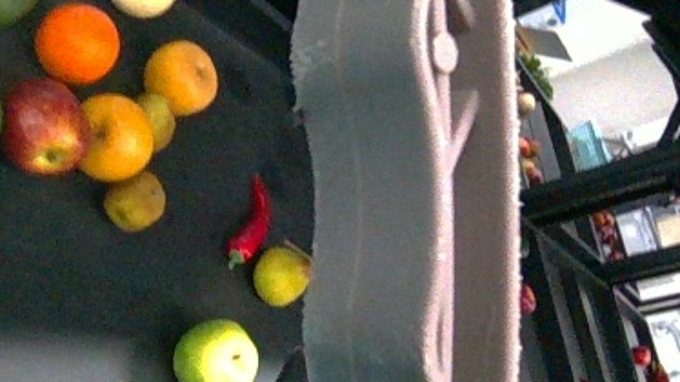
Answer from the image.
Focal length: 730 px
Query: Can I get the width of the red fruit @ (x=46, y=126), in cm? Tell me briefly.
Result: roughly 6.7 cm
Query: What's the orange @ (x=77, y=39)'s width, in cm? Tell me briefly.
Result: I'd estimate 7.7 cm.
